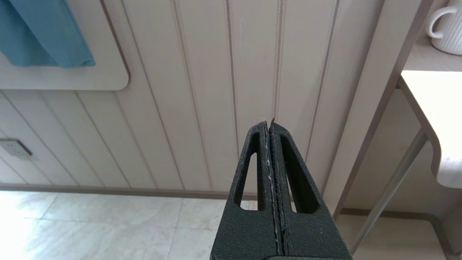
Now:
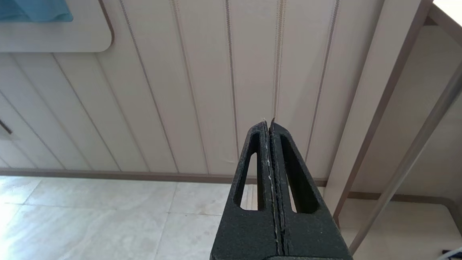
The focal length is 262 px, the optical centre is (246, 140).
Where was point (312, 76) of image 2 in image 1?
[307, 111]
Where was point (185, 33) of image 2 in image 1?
[194, 75]
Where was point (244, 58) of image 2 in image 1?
[246, 95]
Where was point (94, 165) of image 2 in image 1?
[106, 182]
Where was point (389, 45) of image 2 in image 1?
[370, 95]
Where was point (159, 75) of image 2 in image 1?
[169, 108]
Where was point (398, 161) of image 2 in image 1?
[386, 182]
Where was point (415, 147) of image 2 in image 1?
[392, 184]
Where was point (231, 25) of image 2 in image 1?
[234, 70]
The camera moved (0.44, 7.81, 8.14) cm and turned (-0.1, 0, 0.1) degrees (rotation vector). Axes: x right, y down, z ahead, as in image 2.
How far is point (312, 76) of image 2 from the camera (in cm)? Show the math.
Same point in image 1: (307, 111)
Lens distortion: small
Without the rotation = (307, 111) rotated by (0.1, 0, -0.1) degrees = (307, 110)
Shift in y = 110 - 76 = 34 px
Pixels from centre = 110 - 140 = -30 px
Depth = (focal length * move down - pixels from centre * move ahead) / shift = (262 * 7.81 - (-30) * 8.14) / 34 = (2046.22 - (-244.2)) / 34 = 2290.42 / 34 = 67.4 cm
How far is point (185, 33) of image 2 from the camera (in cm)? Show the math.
Same point in image 1: (194, 75)
Lens distortion: small
Without the rotation = (194, 75) rotated by (0.1, 0, -0.1) degrees = (194, 75)
Shift in y = 75 - 33 = 42 px
Pixels from centre = 75 - 140 = -65 px
Depth = (focal length * move down - pixels from centre * move ahead) / shift = (262 * 7.81 - (-65) * 8.14) / 42 = (2046.22 - (-529.1)) / 42 = 2575.32 / 42 = 61.3 cm
